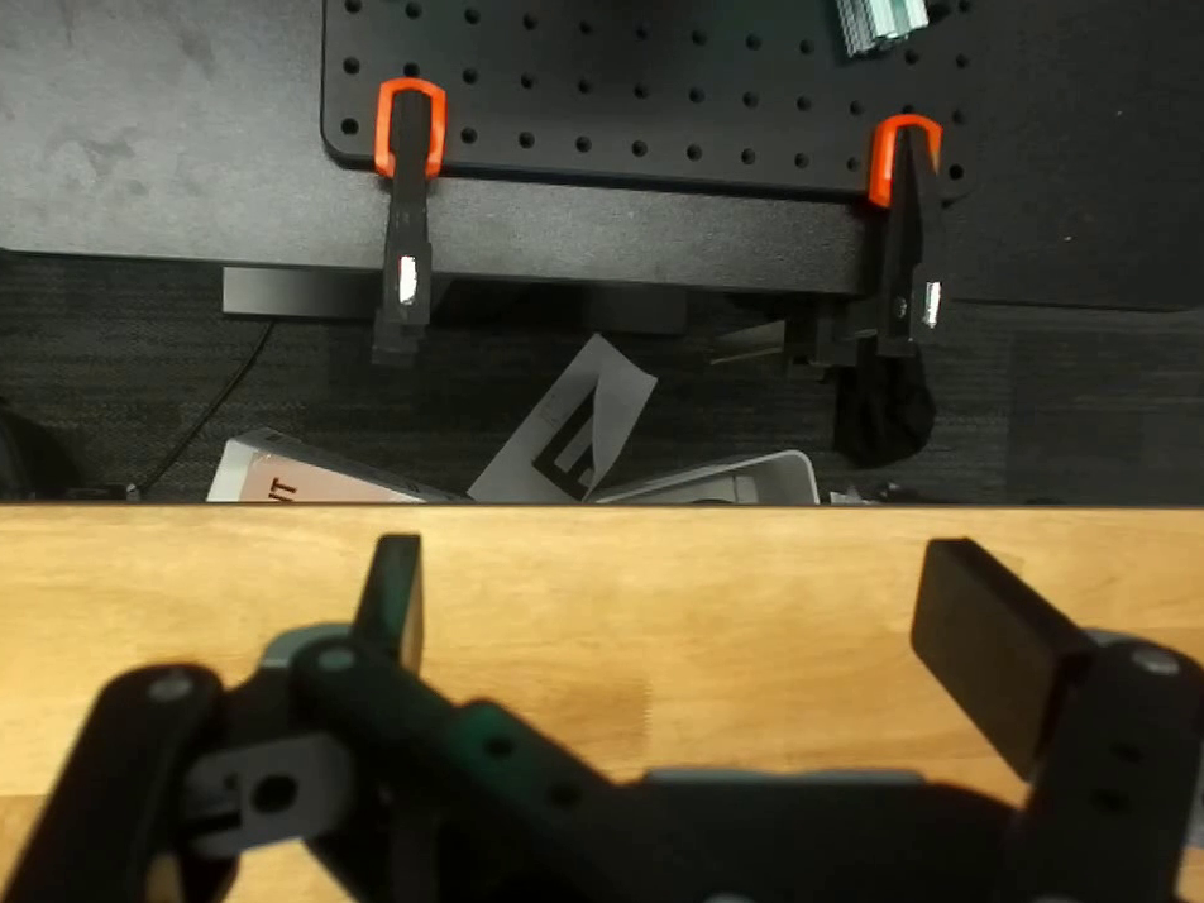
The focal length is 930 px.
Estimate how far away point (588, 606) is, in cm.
50.8
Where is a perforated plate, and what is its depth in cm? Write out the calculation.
Pixel: (639, 92)
Edges: (323, 99), (971, 99)
Size in pixels = 971 − 323 = 648 px
Physical size ≈ 35.4 cm
Depth = focal length × physical size / size in pixels = 930 × 35.4 / 648 = 50.8 cm
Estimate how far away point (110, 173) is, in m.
0.467
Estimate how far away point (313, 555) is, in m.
0.482
